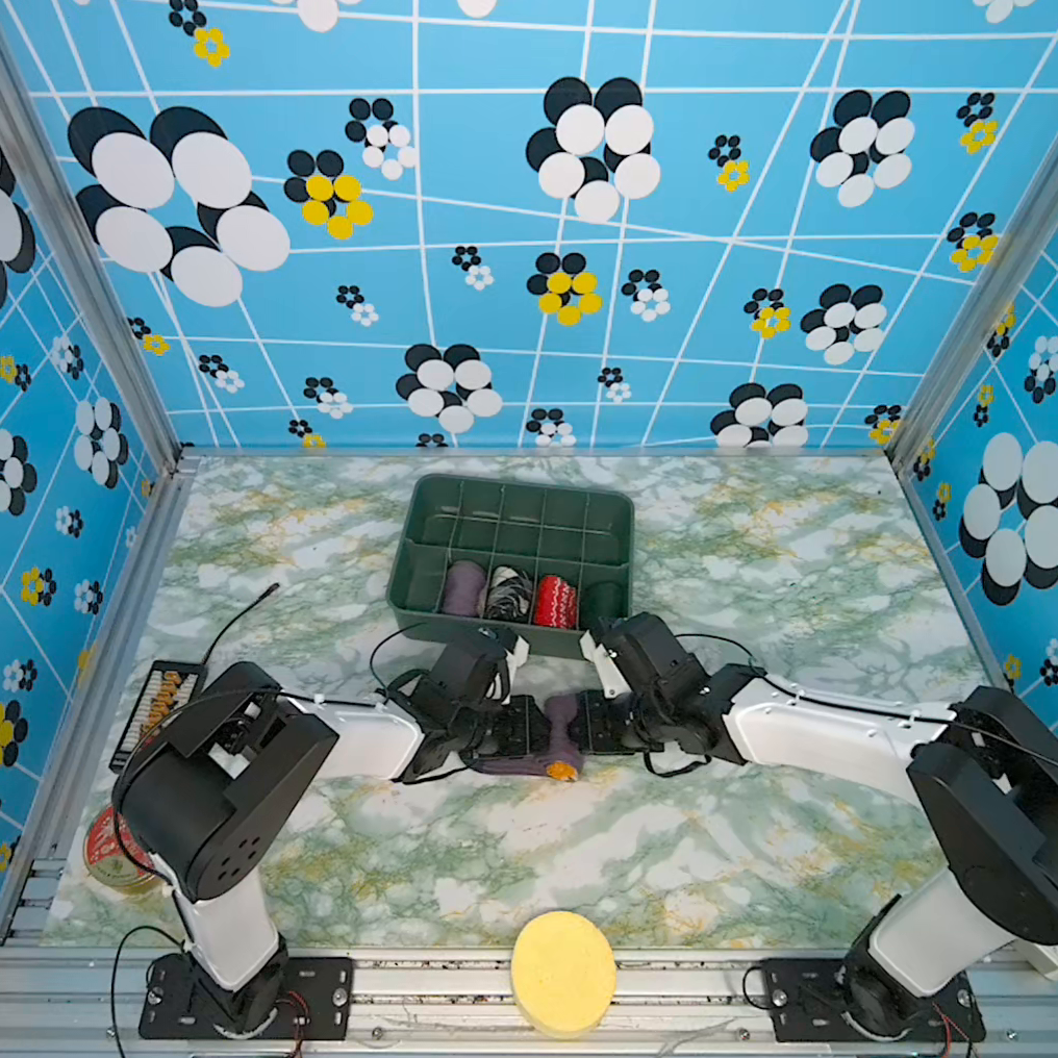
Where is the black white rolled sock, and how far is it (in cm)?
(509, 594), 97.8 cm
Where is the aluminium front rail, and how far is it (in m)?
(58, 1031), 0.736 m
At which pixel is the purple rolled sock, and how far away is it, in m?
(465, 579), 0.998 m
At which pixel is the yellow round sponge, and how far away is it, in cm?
(564, 971), 73.7 cm
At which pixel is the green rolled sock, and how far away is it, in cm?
(601, 599), 98.7 cm
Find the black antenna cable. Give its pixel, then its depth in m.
(272, 588), 1.064 m
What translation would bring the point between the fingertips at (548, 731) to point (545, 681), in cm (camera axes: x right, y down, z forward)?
0.1, -4.8, 5.8
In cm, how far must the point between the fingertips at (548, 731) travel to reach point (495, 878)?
17.4
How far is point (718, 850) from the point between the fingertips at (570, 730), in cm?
20.3
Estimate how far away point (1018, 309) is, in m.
0.999
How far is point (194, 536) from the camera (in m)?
1.126
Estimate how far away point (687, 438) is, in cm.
126.2
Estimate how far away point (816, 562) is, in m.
1.093
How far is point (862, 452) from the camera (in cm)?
125.1
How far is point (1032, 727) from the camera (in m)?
0.486
